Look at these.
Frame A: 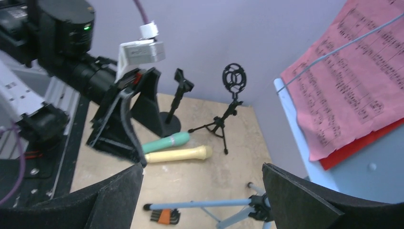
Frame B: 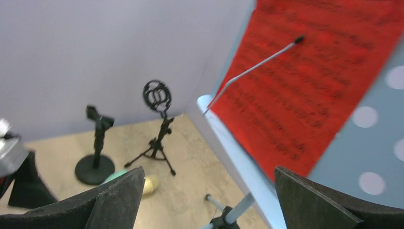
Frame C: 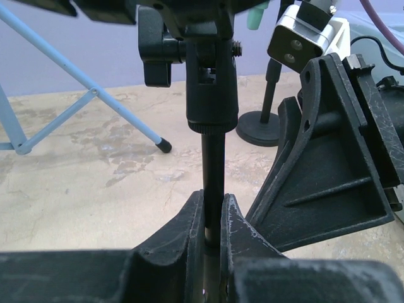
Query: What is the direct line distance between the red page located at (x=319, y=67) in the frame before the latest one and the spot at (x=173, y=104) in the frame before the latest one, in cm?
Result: 78.2 cm
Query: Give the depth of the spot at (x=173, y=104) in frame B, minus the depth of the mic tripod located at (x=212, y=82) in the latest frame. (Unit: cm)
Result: 88.2 cm
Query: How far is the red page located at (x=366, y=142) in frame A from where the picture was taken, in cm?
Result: 22.3 cm
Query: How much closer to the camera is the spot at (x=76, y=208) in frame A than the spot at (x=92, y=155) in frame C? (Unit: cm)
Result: 41.2 cm
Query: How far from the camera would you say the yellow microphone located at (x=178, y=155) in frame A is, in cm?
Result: 67.6 cm
